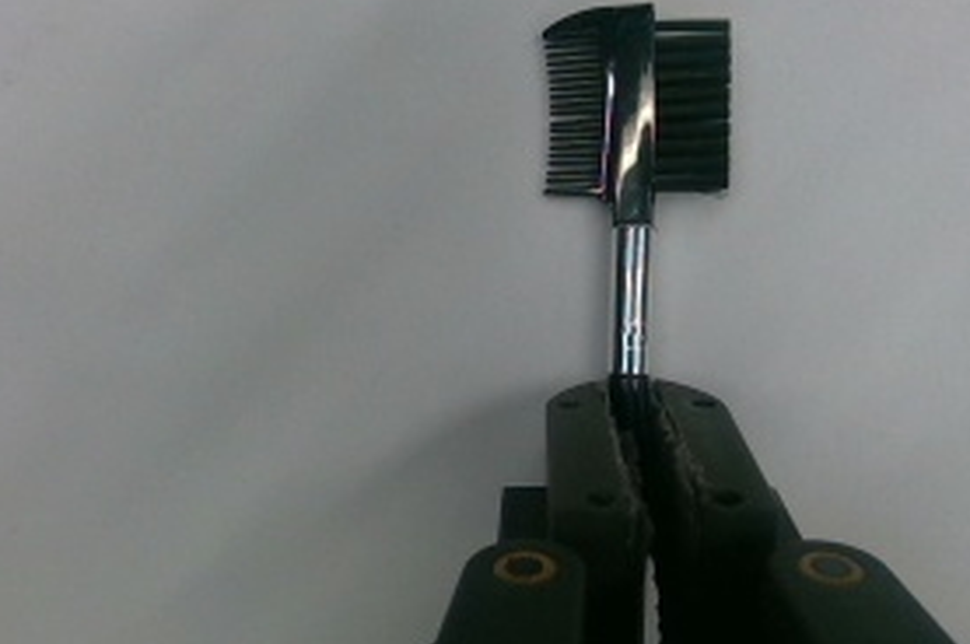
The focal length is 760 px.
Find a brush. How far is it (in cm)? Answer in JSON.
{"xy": [639, 68], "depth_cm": 10.5}
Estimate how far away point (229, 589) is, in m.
0.113
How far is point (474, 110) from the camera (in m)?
0.109
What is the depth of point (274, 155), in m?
0.110
